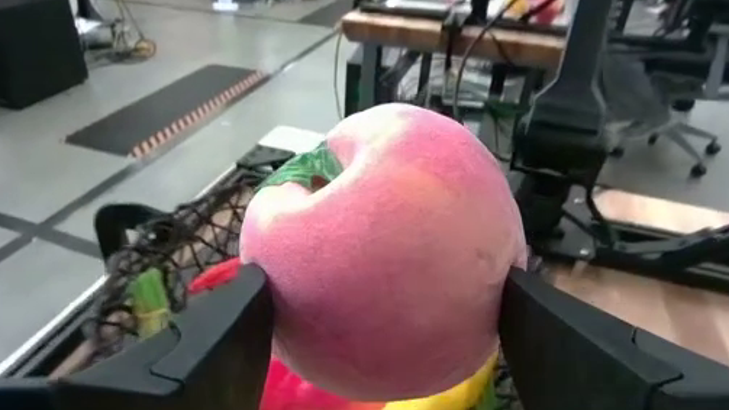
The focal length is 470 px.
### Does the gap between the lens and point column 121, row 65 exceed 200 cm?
yes

